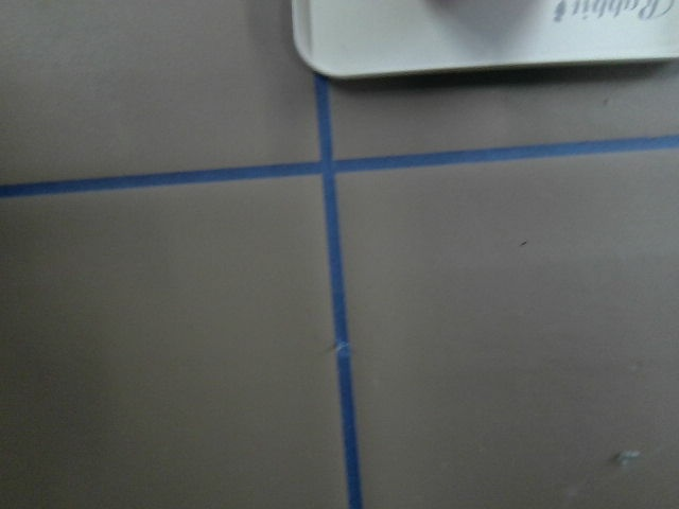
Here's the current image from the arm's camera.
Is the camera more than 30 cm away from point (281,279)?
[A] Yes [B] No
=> [A]
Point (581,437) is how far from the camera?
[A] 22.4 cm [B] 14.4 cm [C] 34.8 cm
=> [C]
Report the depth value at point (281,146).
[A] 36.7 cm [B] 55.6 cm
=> [A]
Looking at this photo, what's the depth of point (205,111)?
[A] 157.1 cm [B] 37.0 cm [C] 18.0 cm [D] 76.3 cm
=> [B]
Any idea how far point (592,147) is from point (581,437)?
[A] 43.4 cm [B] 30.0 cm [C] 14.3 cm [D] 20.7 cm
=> [D]
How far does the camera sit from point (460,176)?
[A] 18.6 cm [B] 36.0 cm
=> [B]
